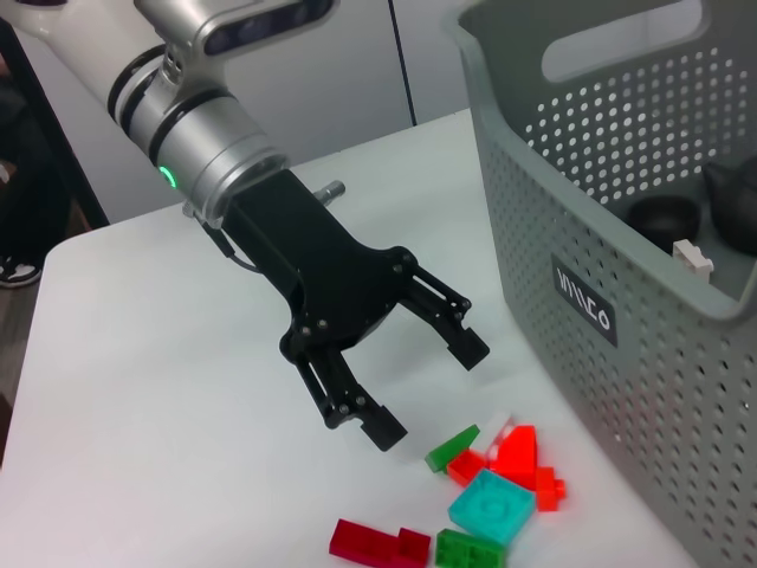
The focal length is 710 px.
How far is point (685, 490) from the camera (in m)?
0.291
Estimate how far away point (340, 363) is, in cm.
36.0
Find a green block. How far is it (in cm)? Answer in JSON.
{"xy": [440, 456], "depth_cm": 38.6}
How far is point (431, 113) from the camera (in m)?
0.891
